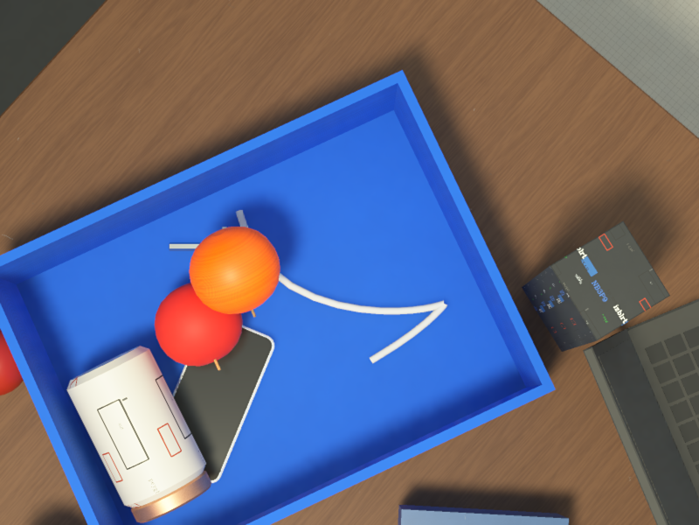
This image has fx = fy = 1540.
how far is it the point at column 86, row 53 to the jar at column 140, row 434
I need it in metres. roughly 0.37 m
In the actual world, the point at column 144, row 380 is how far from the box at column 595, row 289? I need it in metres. roughly 0.39 m
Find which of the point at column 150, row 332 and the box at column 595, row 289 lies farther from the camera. the point at column 150, row 332
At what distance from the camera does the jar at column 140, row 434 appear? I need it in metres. roughly 1.31 m
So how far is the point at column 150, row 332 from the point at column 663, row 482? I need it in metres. roughly 0.48 m
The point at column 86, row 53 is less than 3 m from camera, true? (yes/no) yes
